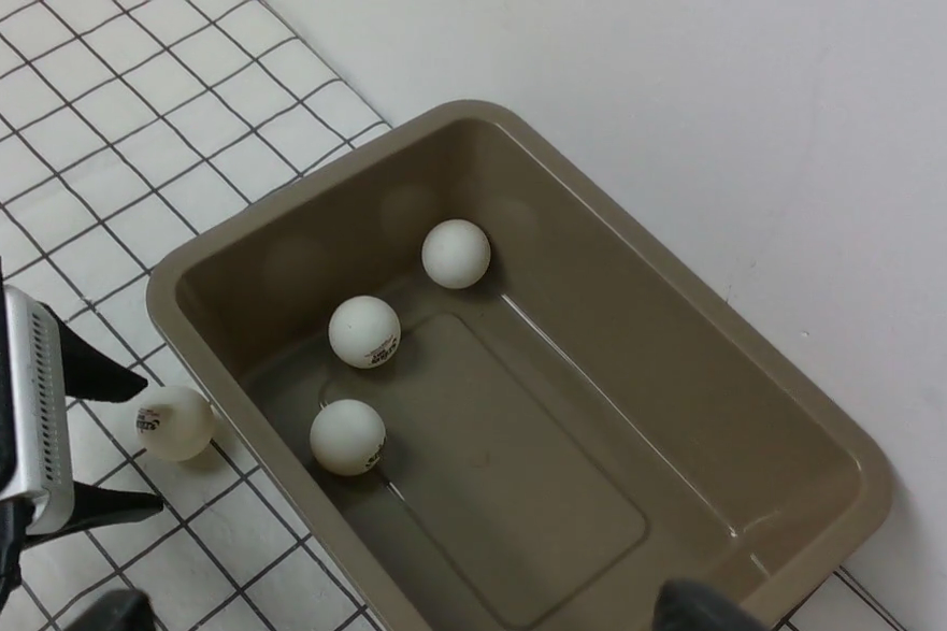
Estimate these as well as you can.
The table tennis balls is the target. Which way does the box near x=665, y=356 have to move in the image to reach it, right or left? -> left
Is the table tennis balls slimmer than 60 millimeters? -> yes
